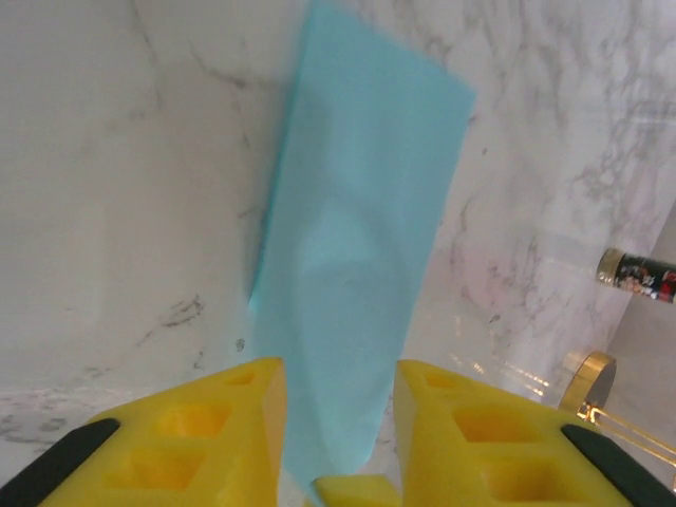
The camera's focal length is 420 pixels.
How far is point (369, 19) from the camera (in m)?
0.14
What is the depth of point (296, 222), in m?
0.15
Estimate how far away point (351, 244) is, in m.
0.17
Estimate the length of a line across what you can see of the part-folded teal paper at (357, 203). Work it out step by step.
Physical span ≈ 19.2 cm
Edge pixels: (296, 478), (393, 44)
Span in pixels = √((393 − 296)² + (478 − 44)²) = 445 px
